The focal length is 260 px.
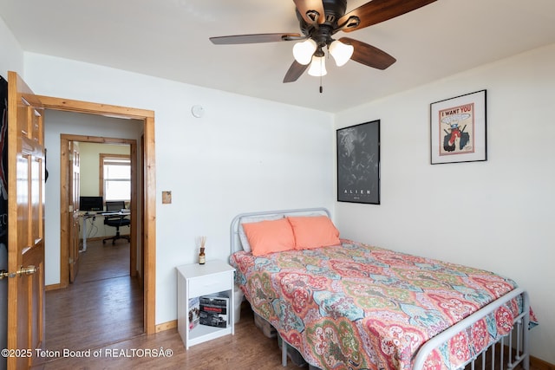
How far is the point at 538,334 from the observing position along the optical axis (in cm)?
205

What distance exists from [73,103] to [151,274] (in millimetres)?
1655

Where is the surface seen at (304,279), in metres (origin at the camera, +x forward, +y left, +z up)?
(2.01, -0.21, -0.73)

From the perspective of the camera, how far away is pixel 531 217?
206cm

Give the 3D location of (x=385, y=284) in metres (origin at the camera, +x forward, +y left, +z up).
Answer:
(1.87, -0.78, -0.72)

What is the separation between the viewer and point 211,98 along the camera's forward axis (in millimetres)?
2852

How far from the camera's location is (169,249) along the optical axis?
8.50ft

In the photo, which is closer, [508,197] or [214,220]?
[508,197]

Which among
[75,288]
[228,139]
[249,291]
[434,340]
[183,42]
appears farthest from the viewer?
[75,288]

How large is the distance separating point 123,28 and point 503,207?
325 cm

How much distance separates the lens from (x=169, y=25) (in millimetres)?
1710

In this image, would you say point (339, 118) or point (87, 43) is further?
point (339, 118)

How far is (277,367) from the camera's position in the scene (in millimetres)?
2020

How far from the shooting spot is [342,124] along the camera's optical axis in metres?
3.73

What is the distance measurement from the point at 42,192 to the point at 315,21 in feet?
7.25

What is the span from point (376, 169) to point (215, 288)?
2.32 metres

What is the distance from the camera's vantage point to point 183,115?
2.69 metres

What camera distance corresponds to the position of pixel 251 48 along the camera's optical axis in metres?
2.00

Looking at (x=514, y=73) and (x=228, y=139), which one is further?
(x=228, y=139)

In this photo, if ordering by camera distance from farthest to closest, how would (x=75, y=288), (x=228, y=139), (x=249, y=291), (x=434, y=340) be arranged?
(x=75, y=288) > (x=228, y=139) > (x=249, y=291) > (x=434, y=340)

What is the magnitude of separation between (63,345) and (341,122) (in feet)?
12.9

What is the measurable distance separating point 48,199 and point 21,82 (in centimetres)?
270

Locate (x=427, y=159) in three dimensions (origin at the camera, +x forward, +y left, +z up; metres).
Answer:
(2.74, -1.58, 0.27)
